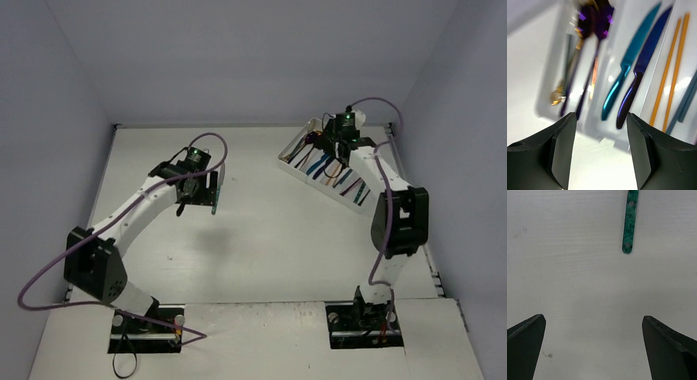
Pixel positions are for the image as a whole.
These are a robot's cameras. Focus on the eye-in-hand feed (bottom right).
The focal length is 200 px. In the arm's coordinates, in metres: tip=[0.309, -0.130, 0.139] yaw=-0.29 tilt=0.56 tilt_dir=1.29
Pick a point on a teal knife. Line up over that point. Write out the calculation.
Teal knife: pixel (631, 214)
Where the gripper would land: (597, 280)
Error right in the picture ≈ 0.040 m
Error up in the picture ≈ 0.082 m
Picture right, in the arm's axes = (cos(yaw), sin(yaw)) = (cos(-0.29), sin(-0.29)) = (0.958, -0.286)
Picture up, in the arm's axes = (-sin(yaw), cos(yaw)) = (0.286, 0.958)
Move = error right × picture right + error up × picture up = 0.040 × (0.958, -0.286) + 0.082 × (0.286, 0.958) = (0.062, 0.067) m
Goal = tip + move = (0.309, -0.130) + (0.062, 0.067) = (0.371, -0.063) m
Distance to move = √(0.062² + 0.067²) = 0.091 m
Lined up to begin with (within 0.02 m)? 0.091 ≥ 0.02, so no
